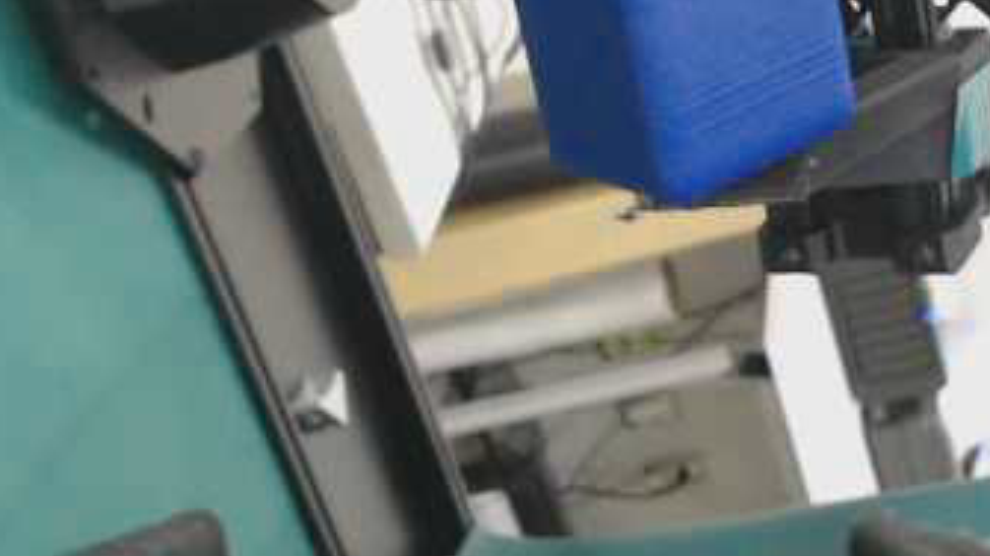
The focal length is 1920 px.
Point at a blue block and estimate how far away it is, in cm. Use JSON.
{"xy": [687, 45], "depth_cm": 30.1}
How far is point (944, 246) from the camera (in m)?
0.395
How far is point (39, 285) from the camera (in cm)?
65.6
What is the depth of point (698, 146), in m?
0.306
